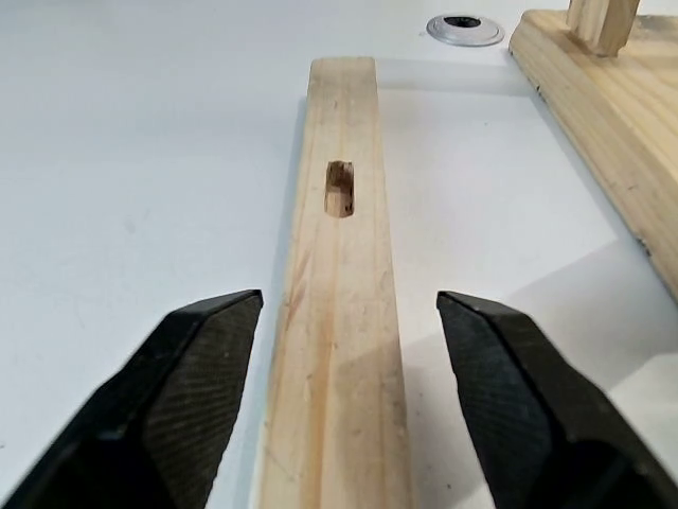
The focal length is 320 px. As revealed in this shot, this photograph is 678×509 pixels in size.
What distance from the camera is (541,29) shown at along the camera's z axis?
0.201 meters

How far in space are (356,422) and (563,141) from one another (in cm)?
18.8

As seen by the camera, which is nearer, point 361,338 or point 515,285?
point 361,338

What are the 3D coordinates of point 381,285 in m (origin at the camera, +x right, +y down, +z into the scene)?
(0.012, 0.003, 0.102)

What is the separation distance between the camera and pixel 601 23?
170 mm

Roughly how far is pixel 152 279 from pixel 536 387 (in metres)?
0.132

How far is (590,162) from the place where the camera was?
6.47 inches

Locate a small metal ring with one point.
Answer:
(465, 30)

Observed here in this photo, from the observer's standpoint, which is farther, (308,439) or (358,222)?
(358,222)

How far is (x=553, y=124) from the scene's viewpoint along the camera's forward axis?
7.34 inches

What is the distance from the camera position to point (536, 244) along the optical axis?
0.139 m

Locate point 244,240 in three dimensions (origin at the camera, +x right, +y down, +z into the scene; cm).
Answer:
(-4.4, -1.6, 13.8)

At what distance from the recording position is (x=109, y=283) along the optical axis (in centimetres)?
12.6

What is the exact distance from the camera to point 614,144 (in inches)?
5.93

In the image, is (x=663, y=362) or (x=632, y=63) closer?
(x=663, y=362)

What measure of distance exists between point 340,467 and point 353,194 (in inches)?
3.65

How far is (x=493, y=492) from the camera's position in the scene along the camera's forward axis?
0.221ft

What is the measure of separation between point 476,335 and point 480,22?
0.972ft
